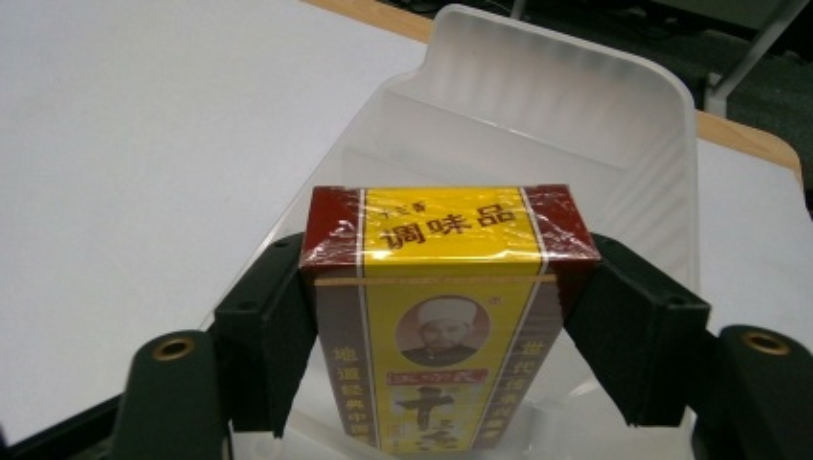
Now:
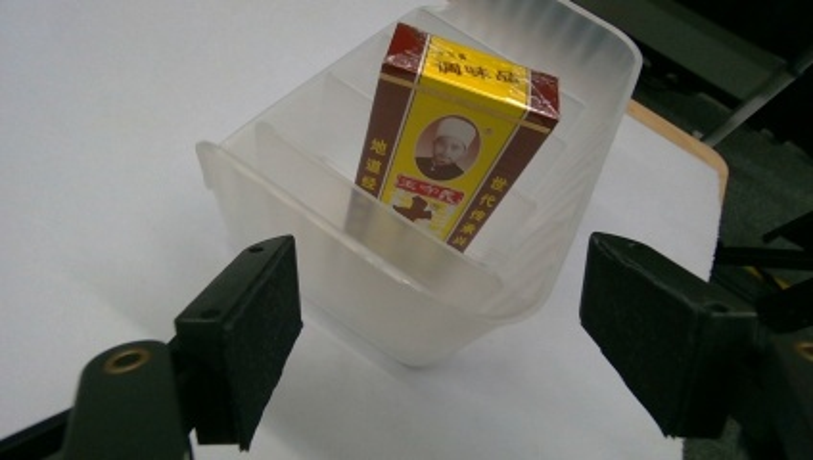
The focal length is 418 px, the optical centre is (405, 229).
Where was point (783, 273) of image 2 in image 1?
out of view
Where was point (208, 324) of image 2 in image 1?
on the gripper
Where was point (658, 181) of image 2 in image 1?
[725, 206]
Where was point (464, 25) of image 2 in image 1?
[445, 87]
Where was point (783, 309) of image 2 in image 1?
out of view
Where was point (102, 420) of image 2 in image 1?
on the gripper
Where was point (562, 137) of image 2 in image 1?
[603, 208]
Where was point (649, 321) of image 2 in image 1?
on the gripper
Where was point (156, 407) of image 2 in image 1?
on the gripper
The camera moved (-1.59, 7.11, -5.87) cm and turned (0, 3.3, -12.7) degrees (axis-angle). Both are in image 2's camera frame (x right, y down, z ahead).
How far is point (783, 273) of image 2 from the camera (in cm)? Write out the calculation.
Same point in image 1: out of view, so can't triangulate
Depth ≈ 143.1 cm
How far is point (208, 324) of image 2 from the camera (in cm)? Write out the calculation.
Same point in image 1: it moves with the camera, so can't triangulate
Depth ≈ 6.3 cm
